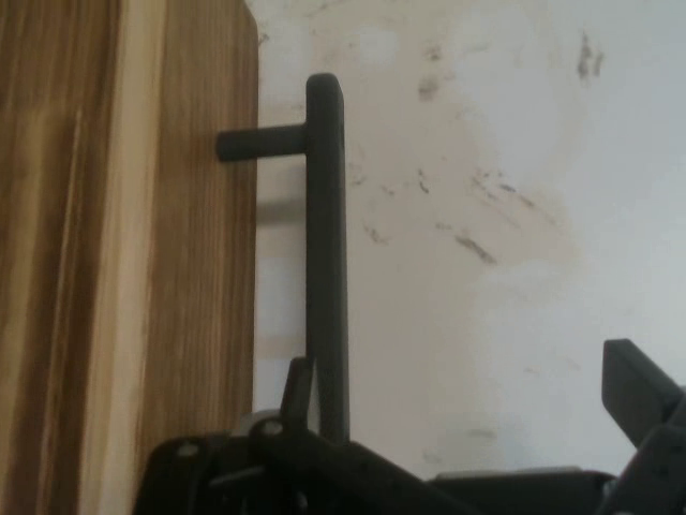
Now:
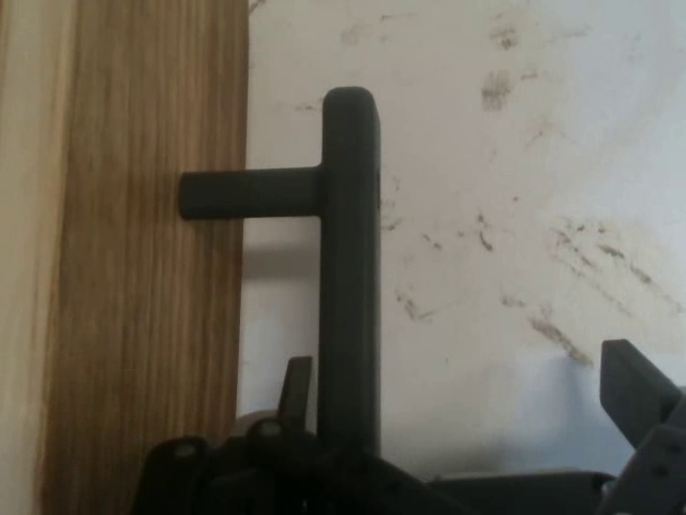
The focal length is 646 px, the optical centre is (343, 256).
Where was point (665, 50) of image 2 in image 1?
[539, 56]
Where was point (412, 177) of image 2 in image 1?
[372, 148]
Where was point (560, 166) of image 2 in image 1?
[472, 135]
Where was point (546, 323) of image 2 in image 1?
[465, 238]
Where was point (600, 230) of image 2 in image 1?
[499, 175]
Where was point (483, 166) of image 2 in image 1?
[421, 138]
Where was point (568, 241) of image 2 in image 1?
[478, 184]
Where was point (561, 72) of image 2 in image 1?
[471, 74]
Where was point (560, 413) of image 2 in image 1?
[476, 296]
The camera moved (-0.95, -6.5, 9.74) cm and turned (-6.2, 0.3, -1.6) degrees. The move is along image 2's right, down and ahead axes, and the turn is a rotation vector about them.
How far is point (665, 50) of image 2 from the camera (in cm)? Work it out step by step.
Same point in image 1: (539, 56)
Lens distortion: small
Corrected for the turn = (539, 56) rotated by (6.2, -0.3, 1.6) degrees = (550, -17)
Disparity in x = 550 - 665 = -115 px
Pixels from centre = 550 - 343 = 207 px
Depth = (focal length * move right - pixels from centre * move ahead) / disparity = (646 * (-0.95) - 207 * 9.74) / (-115) = (-613.7 - 2016.18) / (-115) = -2629.88 / (-115) = 22.9 cm
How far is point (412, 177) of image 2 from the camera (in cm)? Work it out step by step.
Same point in image 1: (372, 148)
Lens distortion: small
Corrected for the turn = (372, 148) rotated by (6.2, -0.3, 1.6) degrees = (373, 75)
Disparity in y = 75 - 177 = -102 px
Pixels from centre = 75 - 256 = -181 px
Depth = (focal length * move down - pixels from centre * move ahead) / disparity = (646 * (-6.5) - (-181) * 9.74) / (-102) = (-4199 - (-1762.94)) / (-102) = -2436.06 / (-102) = 23.9 cm
